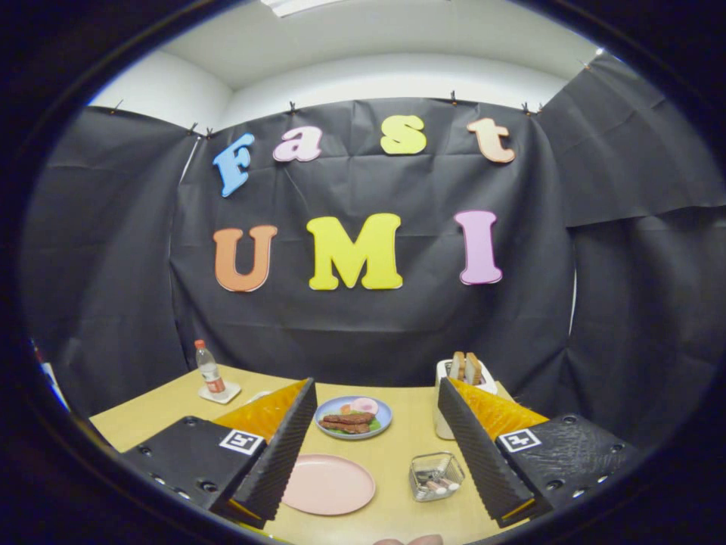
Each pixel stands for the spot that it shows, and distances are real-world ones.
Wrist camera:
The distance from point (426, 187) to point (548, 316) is 723 millimetres.
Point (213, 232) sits 970 millimetres from the camera.
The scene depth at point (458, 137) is 816 millimetres.
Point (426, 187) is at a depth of 838 millimetres.
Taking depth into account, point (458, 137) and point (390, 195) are 444 millimetres apart.
